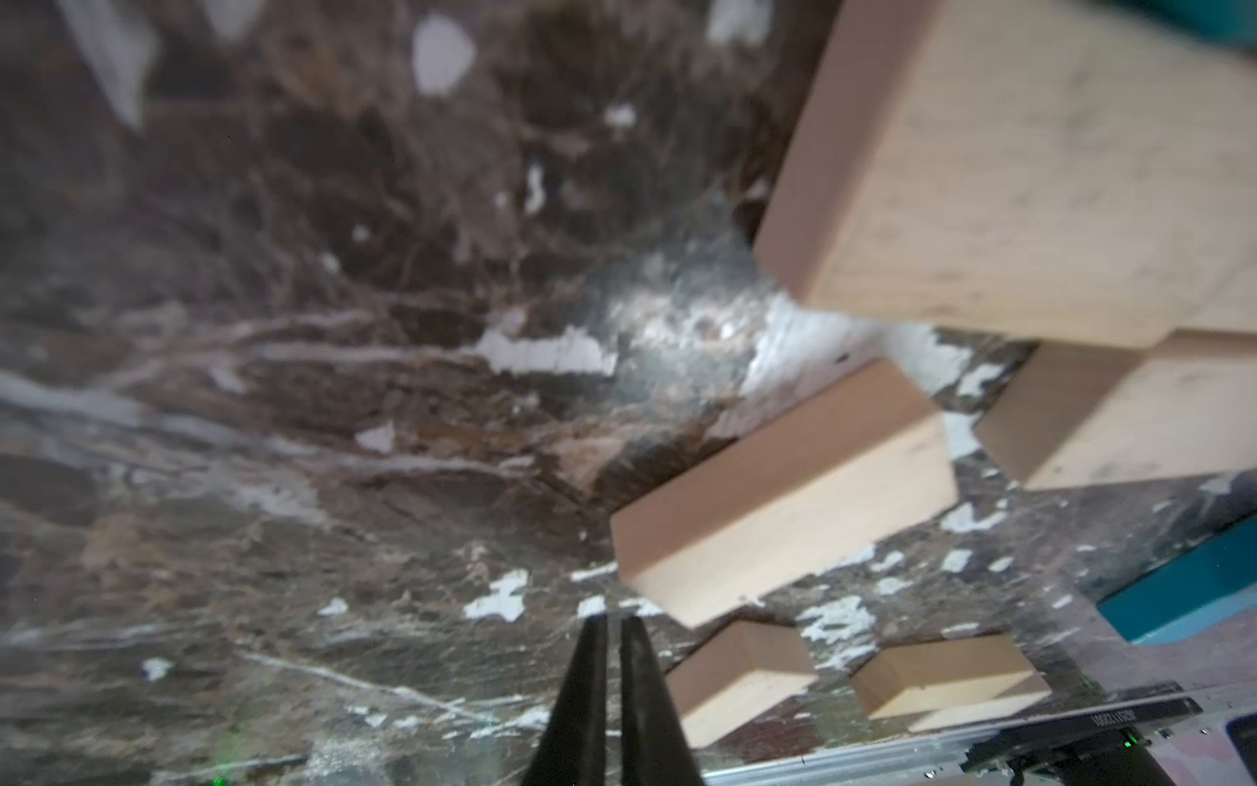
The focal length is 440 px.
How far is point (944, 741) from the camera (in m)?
0.308
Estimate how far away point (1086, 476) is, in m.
0.082
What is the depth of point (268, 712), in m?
0.125
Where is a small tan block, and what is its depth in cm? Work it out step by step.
Location: (923, 678)
Edges: (853, 687), (1029, 663)
Span in the image = √((1029 - 853)² + (687 - 663)²) = 178 px
Real span ≈ 6.8 cm
Distance from the camera = focal length × real span / span in the image = 440 × 6.8 / 178 = 16.8 cm
